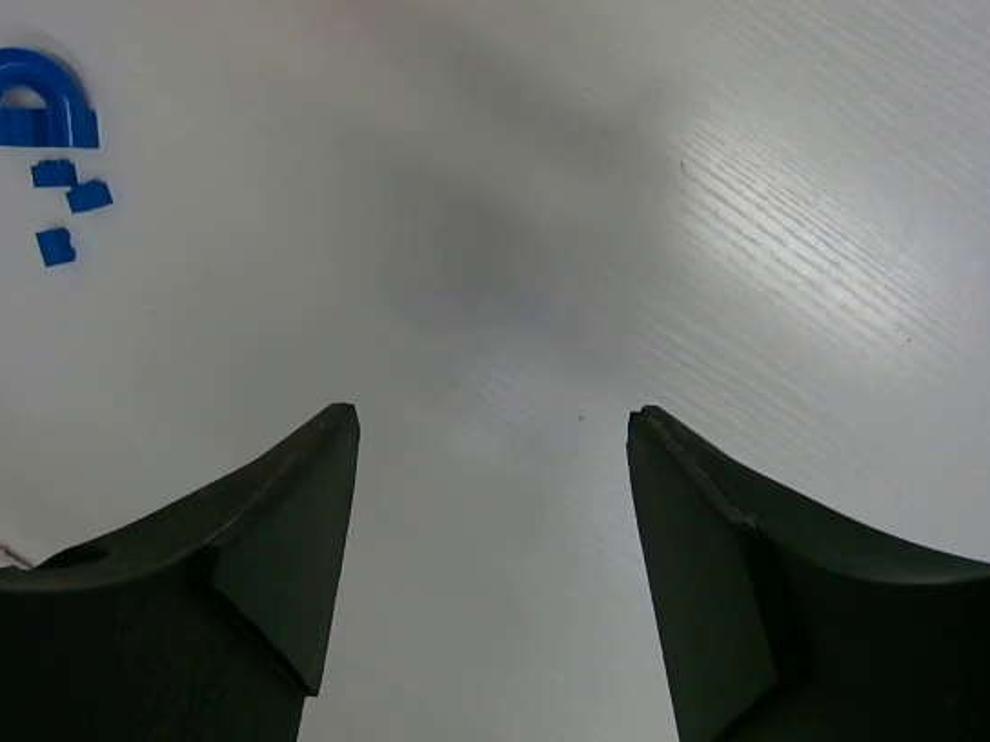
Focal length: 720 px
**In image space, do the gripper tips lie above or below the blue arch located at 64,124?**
below

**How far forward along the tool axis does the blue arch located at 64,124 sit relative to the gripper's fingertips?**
17.4 centimeters

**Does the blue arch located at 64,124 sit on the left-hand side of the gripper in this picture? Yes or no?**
yes

